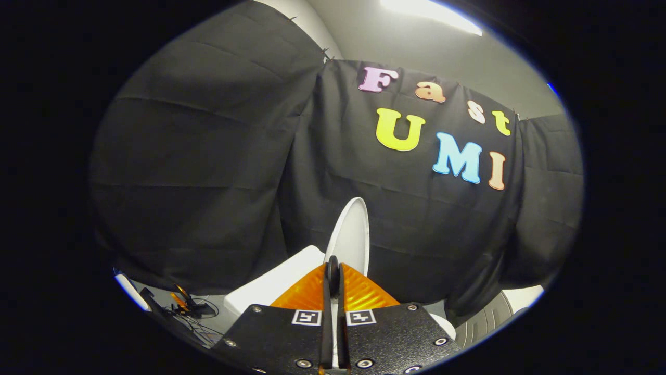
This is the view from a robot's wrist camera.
Between the point at 409,83 and the point at 197,159, the one closer to the camera is the point at 197,159.
Depth-wise, of the point at 237,201 and the point at 305,85, the nearer is the point at 237,201.
Going straight from the point at 455,215 to the point at 197,159 covers 135.1 cm.
The scene depth at the point at 444,287 is 86.3 cm.
The z-distance from the camera to the point at 455,215 is 84.6 cm.
